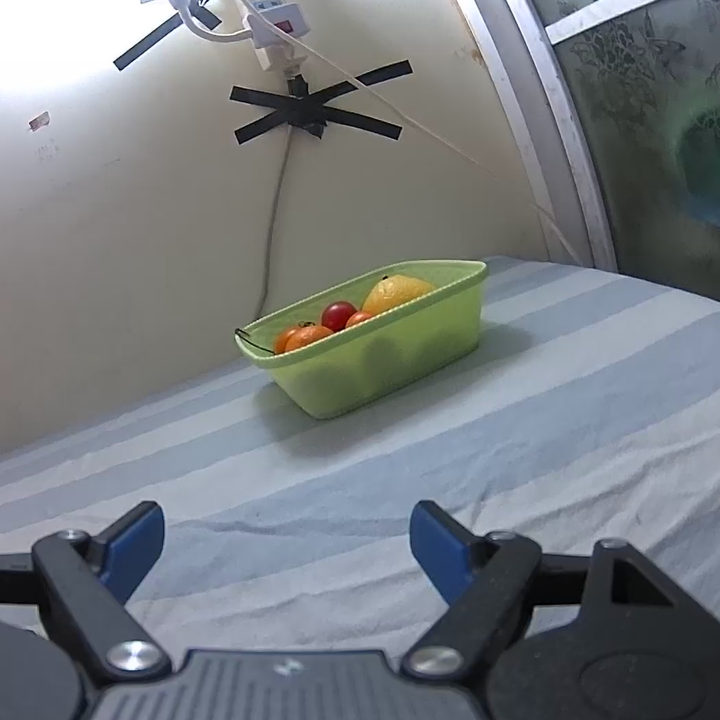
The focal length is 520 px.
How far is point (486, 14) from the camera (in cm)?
45.2
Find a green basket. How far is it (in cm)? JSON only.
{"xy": [344, 371], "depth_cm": 30.6}
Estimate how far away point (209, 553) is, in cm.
24.0
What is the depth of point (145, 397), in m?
0.633
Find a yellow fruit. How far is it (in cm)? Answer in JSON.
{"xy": [393, 290], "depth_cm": 32.4}
